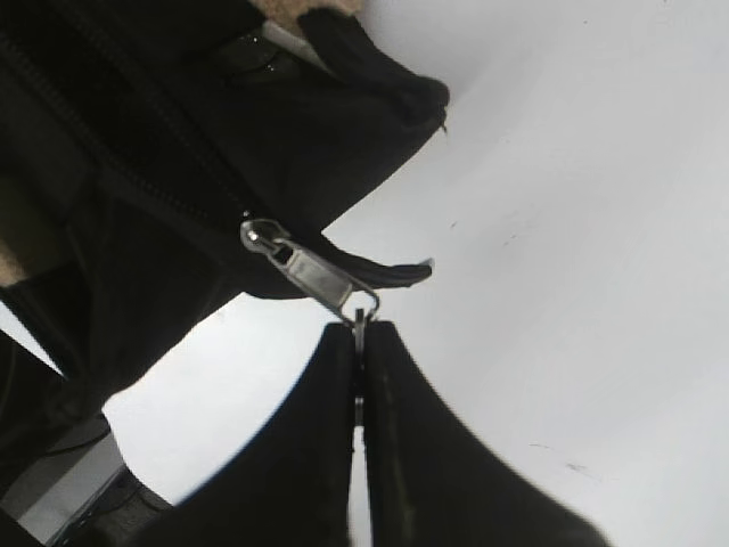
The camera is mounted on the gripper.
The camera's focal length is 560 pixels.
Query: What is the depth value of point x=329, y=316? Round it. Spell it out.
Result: thirty-three centimetres
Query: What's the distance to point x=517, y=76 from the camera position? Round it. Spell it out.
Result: thirty centimetres
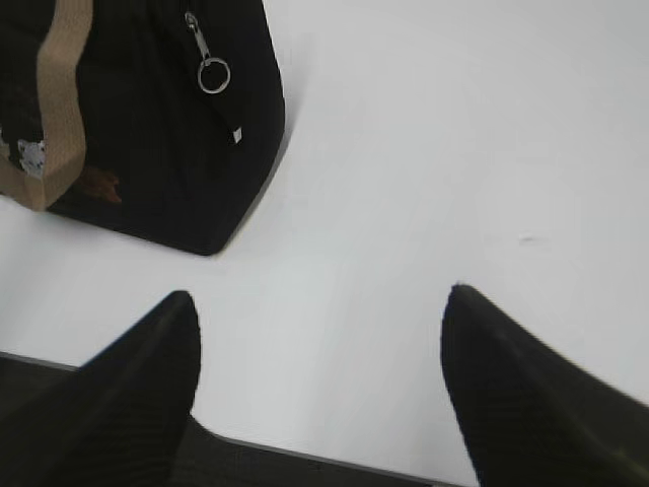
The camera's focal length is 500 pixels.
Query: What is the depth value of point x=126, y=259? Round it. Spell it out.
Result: forty centimetres
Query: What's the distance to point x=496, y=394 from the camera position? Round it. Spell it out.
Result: nine centimetres
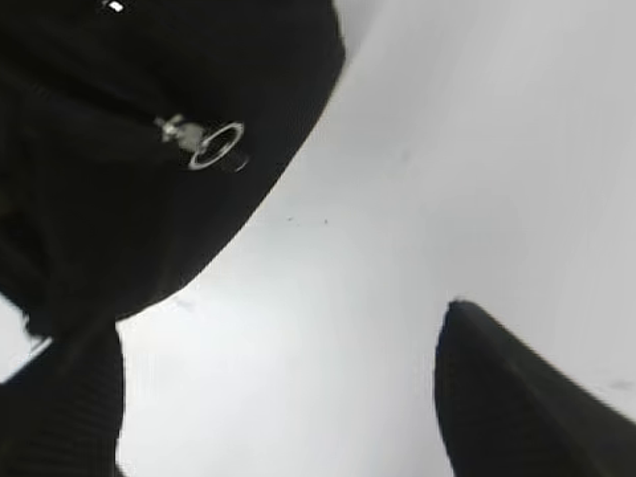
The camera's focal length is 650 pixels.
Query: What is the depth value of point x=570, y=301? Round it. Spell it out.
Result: thirty-six centimetres
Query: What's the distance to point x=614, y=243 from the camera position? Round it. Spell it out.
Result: thirty-five centimetres
